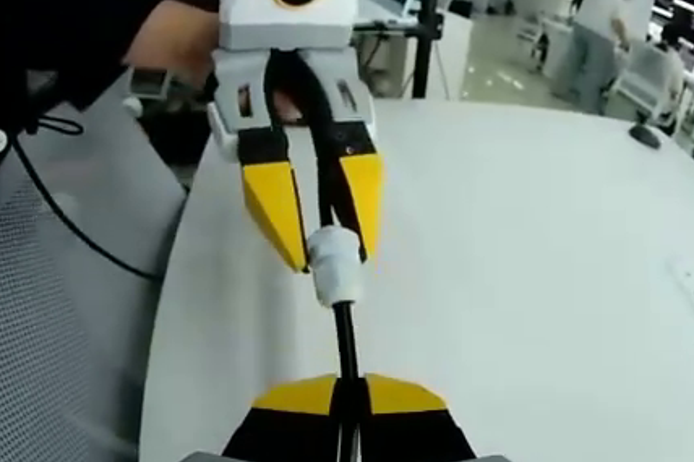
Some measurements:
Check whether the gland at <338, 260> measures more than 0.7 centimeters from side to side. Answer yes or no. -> Yes
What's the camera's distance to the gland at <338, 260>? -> The depth is 12.7 centimeters.
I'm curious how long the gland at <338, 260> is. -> I make the gland at <338, 260> about 3.0 centimeters.
